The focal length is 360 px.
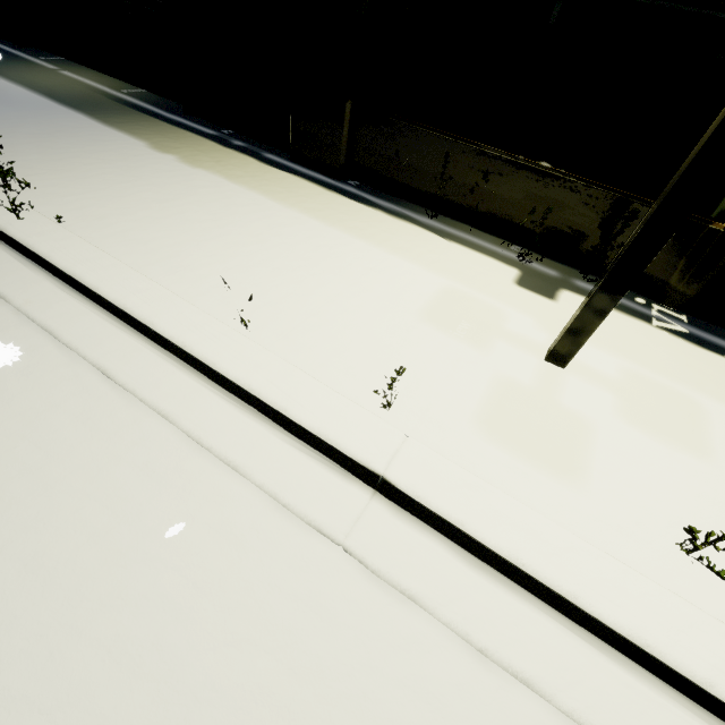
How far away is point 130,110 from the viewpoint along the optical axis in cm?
611

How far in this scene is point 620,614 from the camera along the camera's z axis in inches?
72.6

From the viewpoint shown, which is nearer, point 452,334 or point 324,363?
point 324,363

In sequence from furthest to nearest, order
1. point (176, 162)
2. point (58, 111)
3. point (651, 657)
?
point (58, 111) → point (176, 162) → point (651, 657)

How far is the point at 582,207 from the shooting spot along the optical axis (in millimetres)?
4223

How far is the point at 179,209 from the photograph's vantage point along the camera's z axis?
4.05m

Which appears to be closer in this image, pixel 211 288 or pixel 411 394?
pixel 411 394

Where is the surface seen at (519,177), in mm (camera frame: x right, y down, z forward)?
(1897, -2239, 4383)

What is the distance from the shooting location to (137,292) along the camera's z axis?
2906 millimetres

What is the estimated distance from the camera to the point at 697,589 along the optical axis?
2.02 meters

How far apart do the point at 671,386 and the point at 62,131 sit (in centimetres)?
792

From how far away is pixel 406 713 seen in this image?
1676mm

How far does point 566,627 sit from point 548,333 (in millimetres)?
2412

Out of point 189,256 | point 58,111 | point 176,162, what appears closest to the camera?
point 189,256

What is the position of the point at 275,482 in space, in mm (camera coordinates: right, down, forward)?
(-541, 746, 2262)

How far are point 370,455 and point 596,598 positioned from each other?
138 centimetres

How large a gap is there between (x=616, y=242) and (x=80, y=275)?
5.47 meters

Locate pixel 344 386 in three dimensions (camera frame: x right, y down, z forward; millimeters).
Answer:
(-128, 177, 2633)

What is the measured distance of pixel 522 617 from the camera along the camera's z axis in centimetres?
196

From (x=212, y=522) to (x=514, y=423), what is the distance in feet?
6.96

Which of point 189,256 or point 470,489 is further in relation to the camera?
point 189,256

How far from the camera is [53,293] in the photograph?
10.1ft

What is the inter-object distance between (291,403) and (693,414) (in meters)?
3.32
